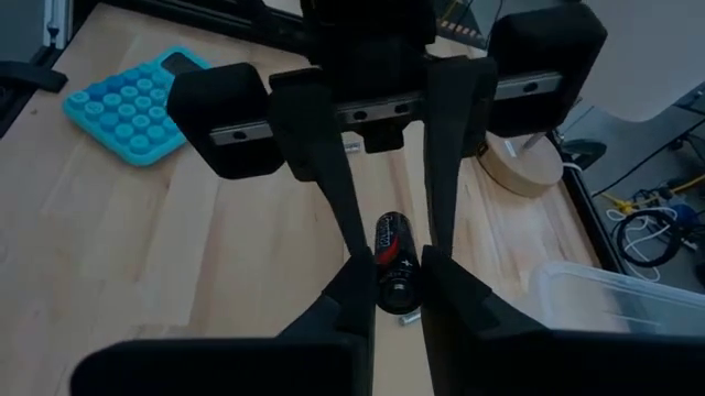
The nearer to the camera, of pixel (116,72) and pixel (396,318), is pixel (396,318).
The depth of pixel (464,120) is 14.4 cm.
Pixel (437,276) appears at a camera distance of 8.2 cm.
